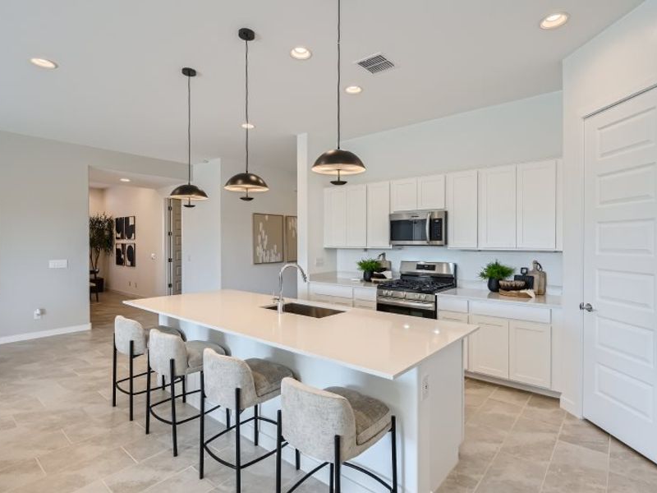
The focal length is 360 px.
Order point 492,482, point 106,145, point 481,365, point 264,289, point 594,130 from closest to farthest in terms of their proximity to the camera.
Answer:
point 492,482 → point 594,130 → point 481,365 → point 106,145 → point 264,289

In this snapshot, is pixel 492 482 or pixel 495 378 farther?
pixel 495 378

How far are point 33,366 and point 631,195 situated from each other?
240 inches

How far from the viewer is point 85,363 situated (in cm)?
445

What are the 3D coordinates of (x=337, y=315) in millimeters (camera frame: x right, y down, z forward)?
(75, 530, 2778)

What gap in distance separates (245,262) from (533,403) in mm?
5433

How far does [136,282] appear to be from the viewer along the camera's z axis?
9.19 metres

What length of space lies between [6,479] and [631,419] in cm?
406

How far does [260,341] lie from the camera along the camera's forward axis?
2118 mm

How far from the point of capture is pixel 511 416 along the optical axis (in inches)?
115

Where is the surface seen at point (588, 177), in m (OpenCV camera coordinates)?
(2.03, -0.53, 2.68)

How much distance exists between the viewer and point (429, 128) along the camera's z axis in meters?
4.56

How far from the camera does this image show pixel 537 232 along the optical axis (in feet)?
11.3

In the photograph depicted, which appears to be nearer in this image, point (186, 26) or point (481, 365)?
point (186, 26)

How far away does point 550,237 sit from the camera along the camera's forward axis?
11.0 ft

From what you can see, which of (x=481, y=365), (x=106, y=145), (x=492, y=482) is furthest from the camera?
(x=106, y=145)

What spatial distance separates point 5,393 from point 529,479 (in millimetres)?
4589

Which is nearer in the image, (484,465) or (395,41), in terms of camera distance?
(484,465)

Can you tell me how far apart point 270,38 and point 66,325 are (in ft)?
18.3

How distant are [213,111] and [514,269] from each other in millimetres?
3936

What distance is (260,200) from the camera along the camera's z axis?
7.36 metres

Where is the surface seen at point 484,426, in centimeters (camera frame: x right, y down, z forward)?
(124, 142, 278)

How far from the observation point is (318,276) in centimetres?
521
